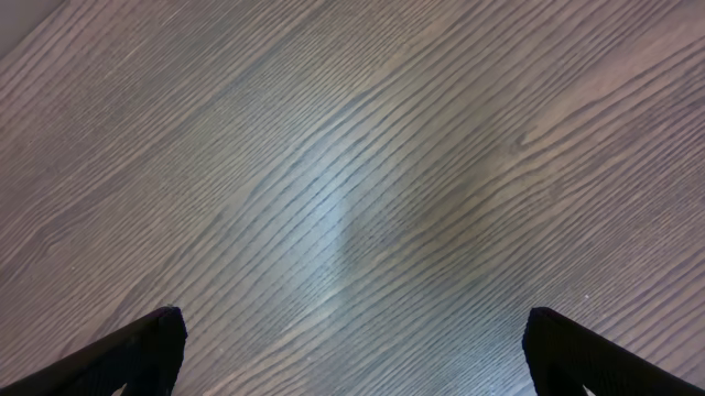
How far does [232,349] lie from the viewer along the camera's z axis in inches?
12.87

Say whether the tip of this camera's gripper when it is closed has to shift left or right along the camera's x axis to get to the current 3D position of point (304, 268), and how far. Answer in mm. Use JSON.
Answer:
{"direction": "left", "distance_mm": 40}

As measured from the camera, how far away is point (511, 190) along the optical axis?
1.011ft

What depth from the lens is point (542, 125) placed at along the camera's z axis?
306 mm

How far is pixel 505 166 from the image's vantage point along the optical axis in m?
0.31

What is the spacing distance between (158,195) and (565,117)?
1.219 ft

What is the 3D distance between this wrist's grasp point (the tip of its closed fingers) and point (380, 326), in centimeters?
23.7

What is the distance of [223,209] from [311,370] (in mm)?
166

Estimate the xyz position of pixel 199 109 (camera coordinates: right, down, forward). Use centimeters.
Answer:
(-13.8, -8.1, 32.9)

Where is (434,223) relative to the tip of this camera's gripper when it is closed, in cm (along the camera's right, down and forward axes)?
(7.5, -1.1, 21.8)

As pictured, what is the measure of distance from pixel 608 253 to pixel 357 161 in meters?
0.23

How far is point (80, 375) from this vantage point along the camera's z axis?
6.1 cm

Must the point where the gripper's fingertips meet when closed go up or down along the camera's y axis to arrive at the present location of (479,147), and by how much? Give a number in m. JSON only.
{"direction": "up", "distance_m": 0.077}

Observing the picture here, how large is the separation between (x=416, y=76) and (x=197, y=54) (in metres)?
0.20

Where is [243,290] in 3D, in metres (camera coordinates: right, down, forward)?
(-0.096, 0.086, 0.326)

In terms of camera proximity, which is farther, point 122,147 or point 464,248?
point 122,147

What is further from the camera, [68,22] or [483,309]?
[68,22]

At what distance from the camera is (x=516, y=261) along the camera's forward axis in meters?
0.31

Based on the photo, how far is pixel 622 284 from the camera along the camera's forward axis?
30.1cm

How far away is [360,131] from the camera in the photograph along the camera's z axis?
1.043 ft

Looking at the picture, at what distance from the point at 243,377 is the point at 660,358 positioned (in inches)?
14.22

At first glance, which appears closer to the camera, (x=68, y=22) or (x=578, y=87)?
(x=578, y=87)

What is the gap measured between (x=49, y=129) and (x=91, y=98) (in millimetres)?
53

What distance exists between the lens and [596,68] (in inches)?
11.92

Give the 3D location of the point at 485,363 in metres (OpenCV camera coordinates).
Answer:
(0.118, 0.146, 0.309)
